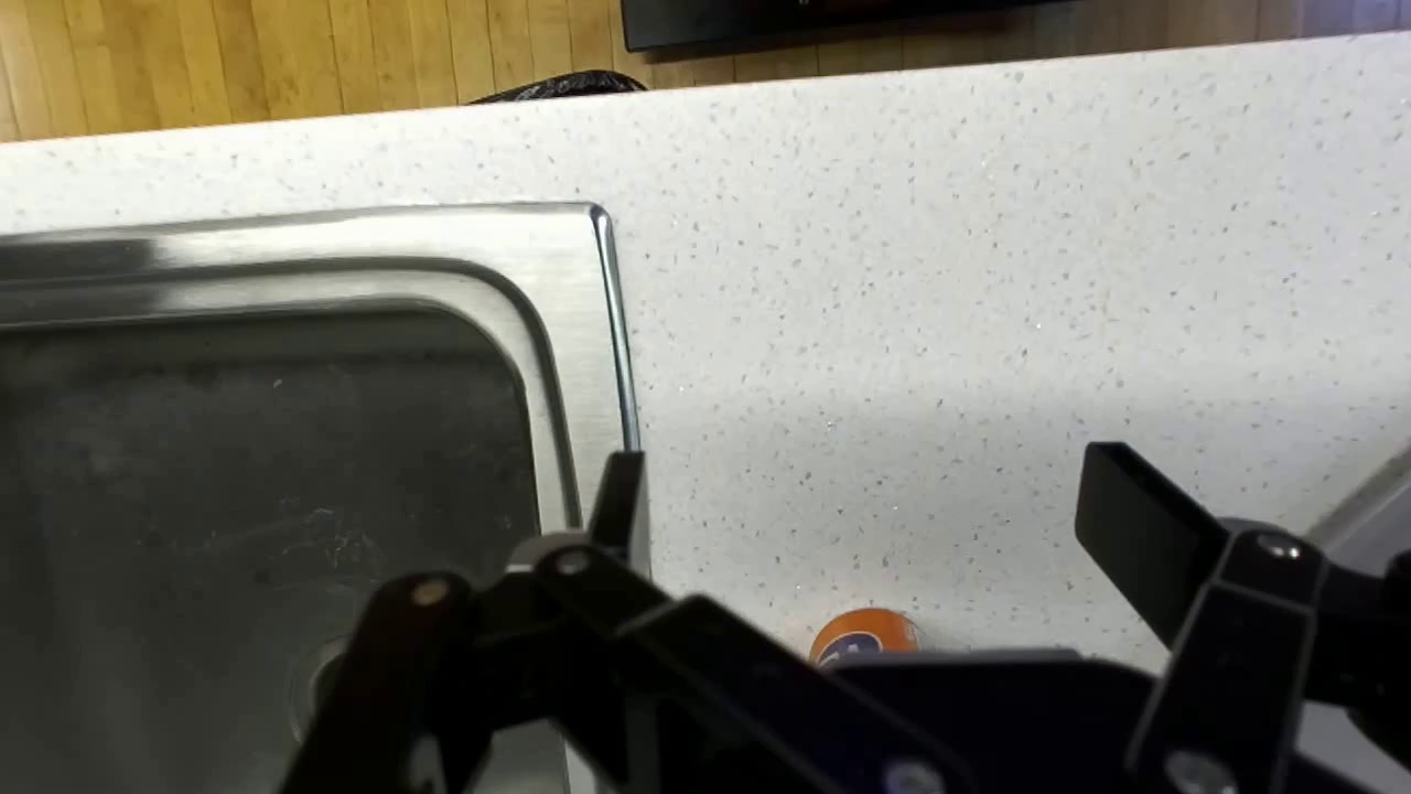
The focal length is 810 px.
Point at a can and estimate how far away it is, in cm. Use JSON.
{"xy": [870, 631], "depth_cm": 36.2}
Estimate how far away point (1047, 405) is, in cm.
34.8
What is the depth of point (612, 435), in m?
0.358
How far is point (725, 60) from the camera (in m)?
1.152
